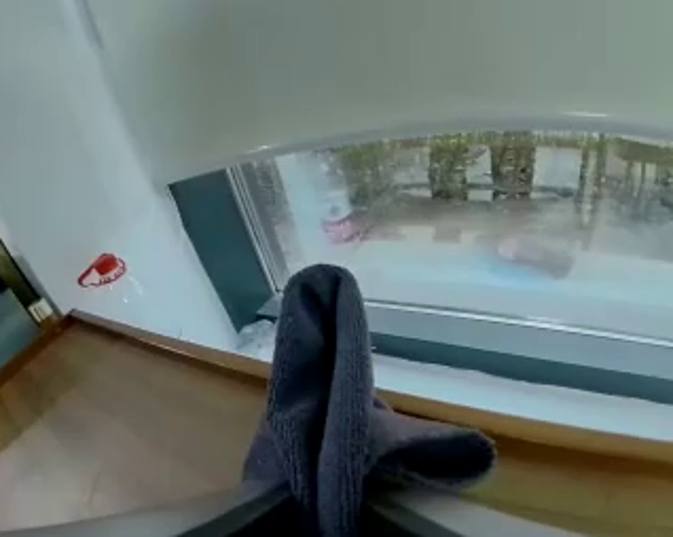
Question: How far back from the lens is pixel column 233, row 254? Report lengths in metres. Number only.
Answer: 0.603

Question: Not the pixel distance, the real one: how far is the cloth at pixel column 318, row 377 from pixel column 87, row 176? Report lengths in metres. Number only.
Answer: 0.483

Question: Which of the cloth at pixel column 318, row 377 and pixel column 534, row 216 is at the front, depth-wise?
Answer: cloth at pixel column 318, row 377

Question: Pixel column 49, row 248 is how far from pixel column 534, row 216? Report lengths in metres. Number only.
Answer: 0.851

